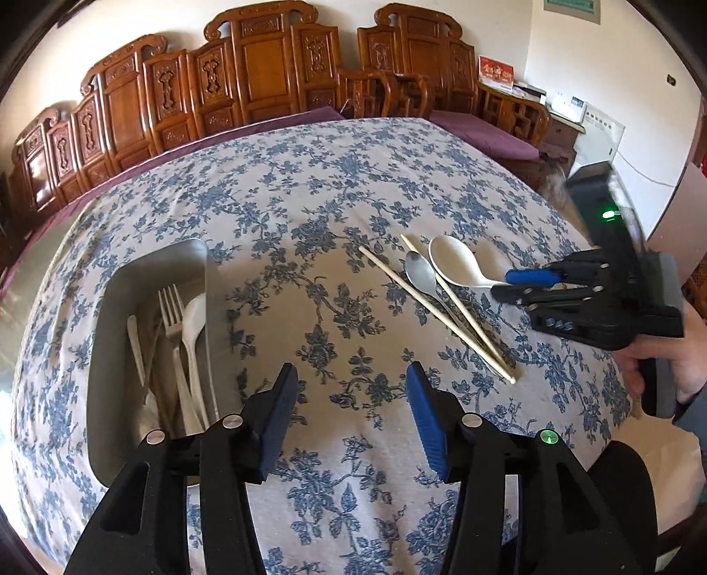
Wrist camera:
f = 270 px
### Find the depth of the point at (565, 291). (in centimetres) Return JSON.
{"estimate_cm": 15.7}

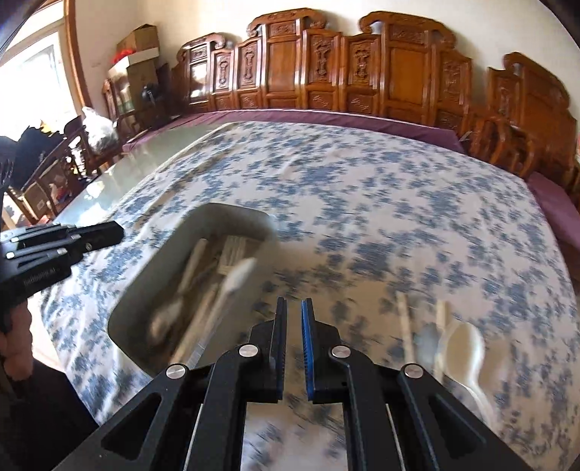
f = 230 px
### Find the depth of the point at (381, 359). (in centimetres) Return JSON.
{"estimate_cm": 18.6}

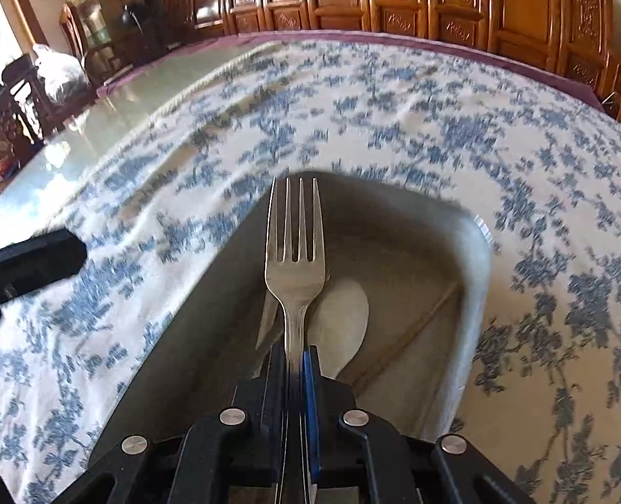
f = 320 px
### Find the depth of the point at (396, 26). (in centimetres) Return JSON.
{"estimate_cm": 93.6}

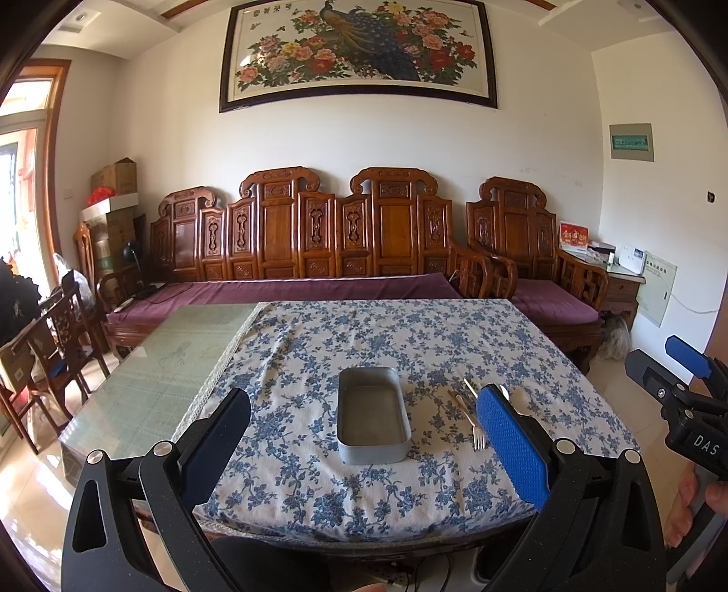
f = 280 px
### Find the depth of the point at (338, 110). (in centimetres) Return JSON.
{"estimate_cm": 140.0}

